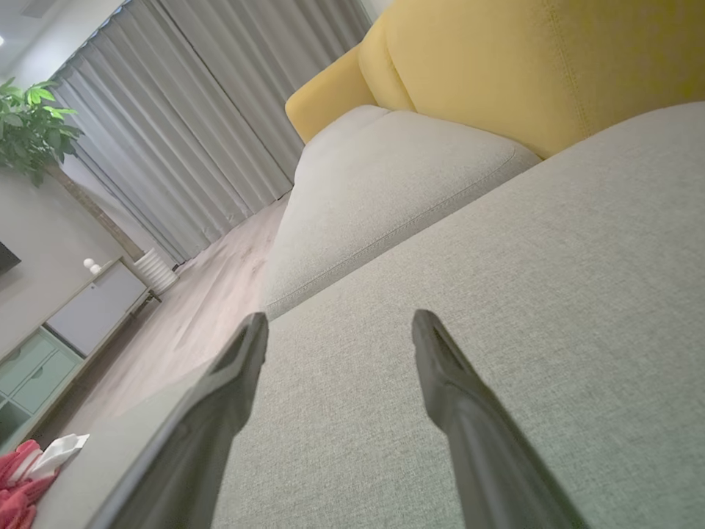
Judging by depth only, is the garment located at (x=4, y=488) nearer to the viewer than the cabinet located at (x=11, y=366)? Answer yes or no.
Yes.
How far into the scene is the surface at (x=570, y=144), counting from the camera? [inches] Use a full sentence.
Seen from the camera, the surface at (x=570, y=144) lies at a depth of 21.5 inches.
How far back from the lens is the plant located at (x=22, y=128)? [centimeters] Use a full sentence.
Along the camera's viewing axis, the plant located at (x=22, y=128) is 267.6 centimeters out.
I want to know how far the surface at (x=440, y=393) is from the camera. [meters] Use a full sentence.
From the viewpoint of this photo, the surface at (x=440, y=393) is 0.085 meters away.
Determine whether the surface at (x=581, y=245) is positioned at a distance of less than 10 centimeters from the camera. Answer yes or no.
No.
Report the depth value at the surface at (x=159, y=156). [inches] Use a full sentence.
The camera sees the surface at (x=159, y=156) at a depth of 143.0 inches.
